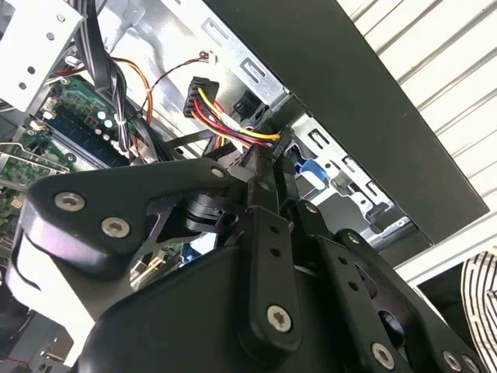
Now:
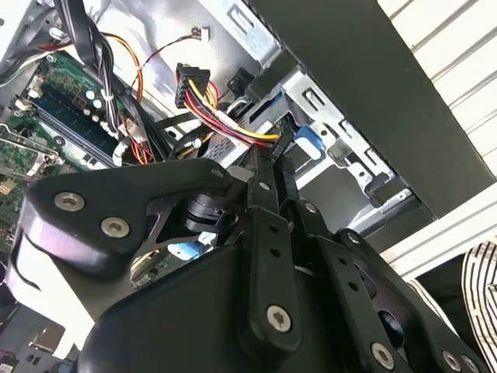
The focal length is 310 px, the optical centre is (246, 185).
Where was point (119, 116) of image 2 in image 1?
[130, 138]
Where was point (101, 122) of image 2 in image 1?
[112, 141]
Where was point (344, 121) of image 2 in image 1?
[347, 158]
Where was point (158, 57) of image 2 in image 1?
[166, 79]
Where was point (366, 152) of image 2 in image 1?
[368, 184]
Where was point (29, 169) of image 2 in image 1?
hidden
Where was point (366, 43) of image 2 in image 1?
[367, 92]
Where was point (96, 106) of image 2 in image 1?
[107, 126]
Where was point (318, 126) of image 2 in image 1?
[322, 160]
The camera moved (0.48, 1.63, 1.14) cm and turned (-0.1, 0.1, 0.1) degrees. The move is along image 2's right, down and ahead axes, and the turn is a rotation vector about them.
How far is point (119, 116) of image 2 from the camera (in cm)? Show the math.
Same point in image 1: (130, 138)
Lens distortion: small
Without the rotation = (130, 138) rotated by (0.1, -0.1, -0.1) degrees = (129, 138)
Shift in y = 138 - 116 = 22 px
Pixels from centre = 138 - 185 = -47 px
Depth = (focal length * move down - pixels from centre * move ahead) / shift = (310 * 1.63 - (-47) * 1.14) / 22 = (505.3 - (-53.58)) / 22 = 558.88 / 22 = 25.4 cm
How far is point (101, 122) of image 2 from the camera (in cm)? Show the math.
Same point in image 1: (112, 141)
Lens distortion: small
Without the rotation = (112, 141) rotated by (0.1, -0.1, -0.1) degrees = (111, 141)
Shift in y = 141 - 122 = 19 px
Pixels from centre = 141 - 185 = -44 px
Depth = (focal length * move down - pixels from centre * move ahead) / shift = (310 * 1.63 - (-44) * 1.14) / 19 = (505.3 - (-50.16)) / 19 = 555.46 / 19 = 29.2 cm
